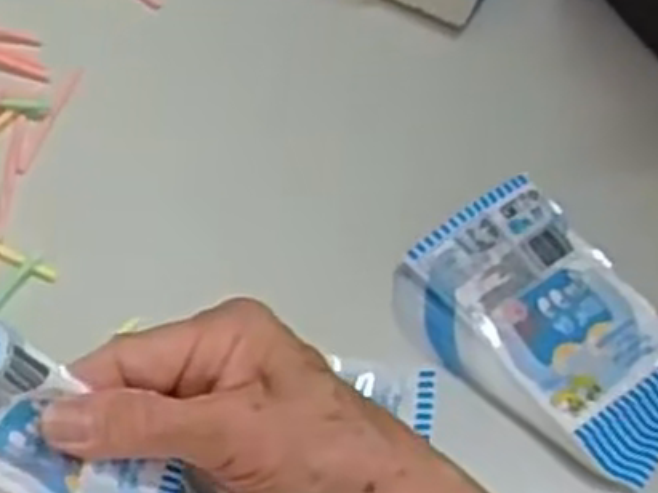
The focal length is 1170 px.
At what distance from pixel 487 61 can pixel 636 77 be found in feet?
0.219

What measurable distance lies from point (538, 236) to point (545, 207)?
0.047ft

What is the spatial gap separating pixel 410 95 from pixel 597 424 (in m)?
0.195

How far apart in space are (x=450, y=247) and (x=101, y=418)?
0.184 metres

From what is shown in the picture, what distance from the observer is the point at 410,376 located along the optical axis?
0.460 m

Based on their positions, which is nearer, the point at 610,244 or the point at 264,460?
the point at 264,460

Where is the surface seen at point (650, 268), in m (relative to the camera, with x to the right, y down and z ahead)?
(0.142, 0.010, 0.525)

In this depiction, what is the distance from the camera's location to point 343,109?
583mm

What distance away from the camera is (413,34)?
561mm

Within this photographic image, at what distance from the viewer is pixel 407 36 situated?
22.15 inches

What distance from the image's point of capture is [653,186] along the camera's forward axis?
536mm

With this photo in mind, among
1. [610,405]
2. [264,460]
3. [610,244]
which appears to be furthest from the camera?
[610,244]

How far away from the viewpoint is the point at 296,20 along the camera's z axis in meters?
0.578

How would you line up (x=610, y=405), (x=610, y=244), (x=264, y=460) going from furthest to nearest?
(x=610, y=244), (x=610, y=405), (x=264, y=460)

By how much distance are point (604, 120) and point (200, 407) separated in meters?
0.280

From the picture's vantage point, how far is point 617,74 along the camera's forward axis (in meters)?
0.545

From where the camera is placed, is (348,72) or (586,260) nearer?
(586,260)

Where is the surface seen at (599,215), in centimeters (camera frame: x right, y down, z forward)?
(12.2, -1.4, 53.9)

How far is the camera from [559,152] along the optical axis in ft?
1.794

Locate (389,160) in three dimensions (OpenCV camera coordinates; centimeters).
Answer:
(3.0, -4.2, 57.9)

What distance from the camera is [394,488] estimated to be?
347mm

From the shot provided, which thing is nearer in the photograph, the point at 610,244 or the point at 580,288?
the point at 580,288

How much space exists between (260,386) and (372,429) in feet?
0.124
